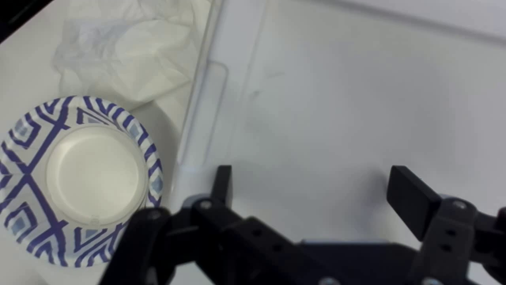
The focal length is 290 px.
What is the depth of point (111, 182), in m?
0.286
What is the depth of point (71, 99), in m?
0.253
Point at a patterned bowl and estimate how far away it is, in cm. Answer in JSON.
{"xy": [81, 164], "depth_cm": 28.6}
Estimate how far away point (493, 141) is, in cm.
15.8
